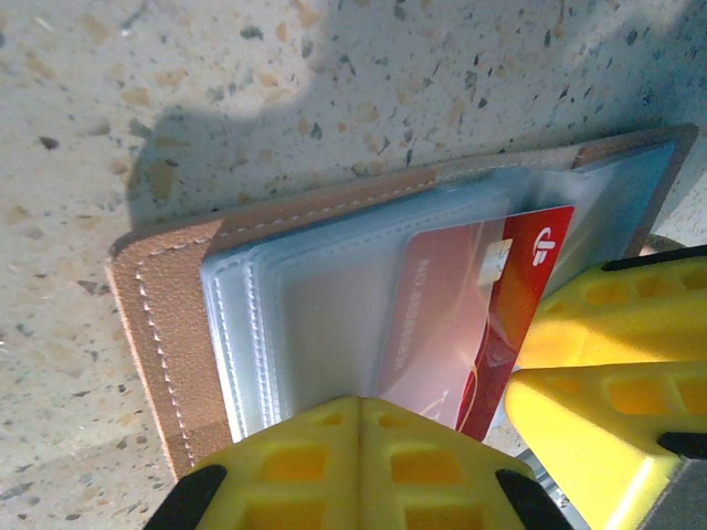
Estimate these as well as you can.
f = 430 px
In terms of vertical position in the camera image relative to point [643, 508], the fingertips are further up.
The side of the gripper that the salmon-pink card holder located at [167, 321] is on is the left.
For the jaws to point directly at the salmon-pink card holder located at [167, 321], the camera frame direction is up.
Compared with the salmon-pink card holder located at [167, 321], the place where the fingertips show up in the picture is lower.
